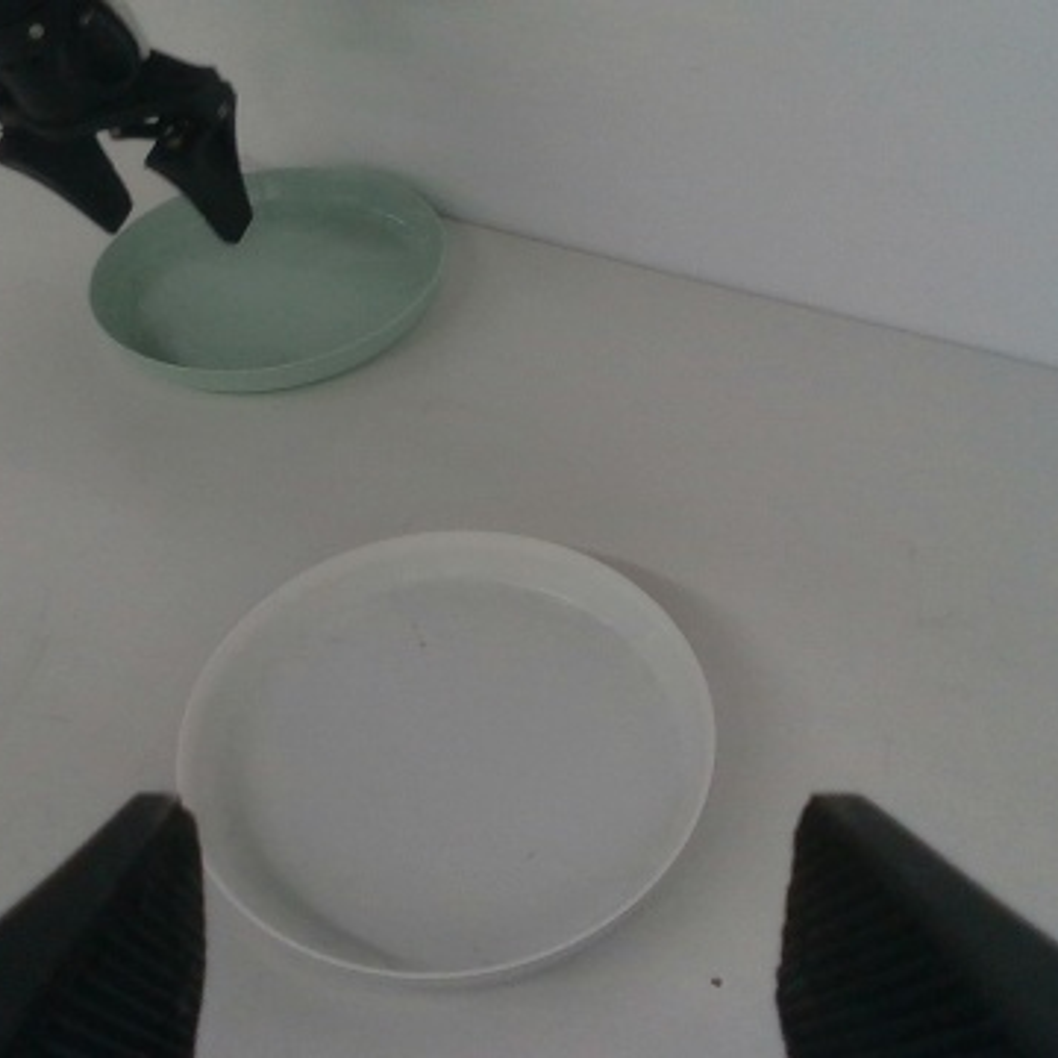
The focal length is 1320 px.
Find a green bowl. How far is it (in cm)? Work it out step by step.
Pixel: (245, 318)
Edge pixels: (114, 334), (440, 225)
Apparent span = sqrt((440 - 114)**2 + (334 - 225)**2) = 344 px
True span ~ 18.0 cm
Distance = focal length * true span / apparent span = 1320 * 18.0 / 344 = 69.1 cm
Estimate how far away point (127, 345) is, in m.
0.663
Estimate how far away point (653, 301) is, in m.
0.661
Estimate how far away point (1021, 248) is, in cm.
57.3
